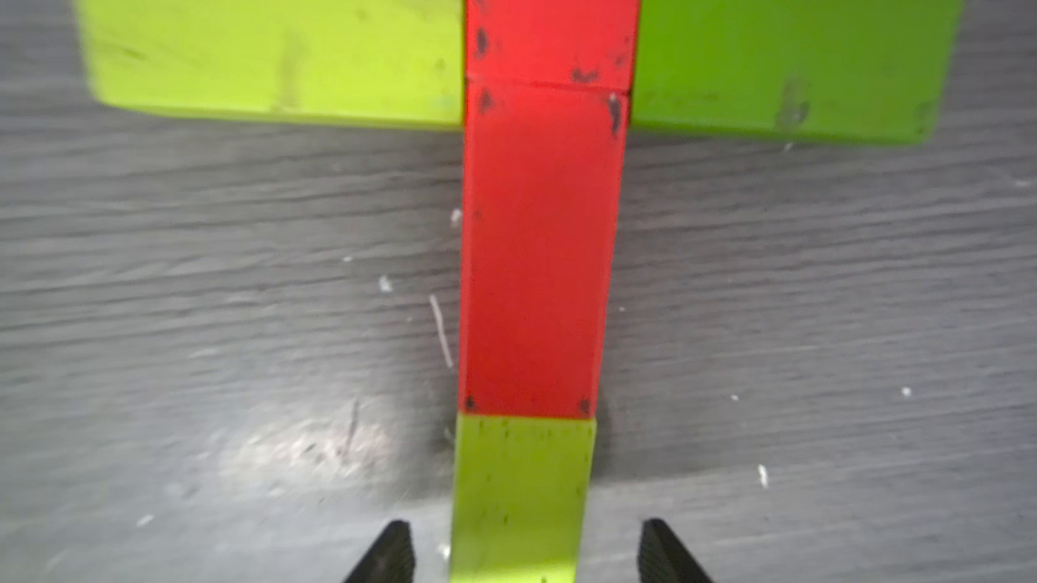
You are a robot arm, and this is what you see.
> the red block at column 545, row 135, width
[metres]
0.027 m
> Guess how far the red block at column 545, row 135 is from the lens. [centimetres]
7.4 cm
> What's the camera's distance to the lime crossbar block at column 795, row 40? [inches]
3.1 in
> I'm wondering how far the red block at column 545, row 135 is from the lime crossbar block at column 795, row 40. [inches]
1.9 in
